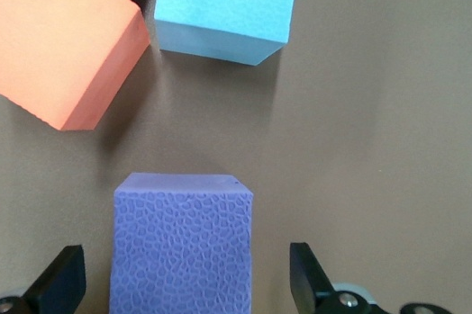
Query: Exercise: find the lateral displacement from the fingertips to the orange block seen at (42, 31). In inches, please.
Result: left by 2.3 inches
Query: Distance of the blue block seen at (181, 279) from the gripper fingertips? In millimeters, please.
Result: 21 millimeters
